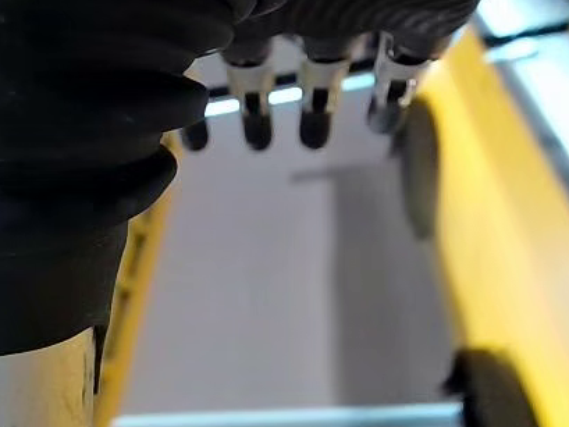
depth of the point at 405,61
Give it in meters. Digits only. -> 0.129
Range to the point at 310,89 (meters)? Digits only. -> 0.155
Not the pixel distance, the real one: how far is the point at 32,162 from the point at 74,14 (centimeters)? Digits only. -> 1.7
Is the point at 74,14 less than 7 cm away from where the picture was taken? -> Yep.
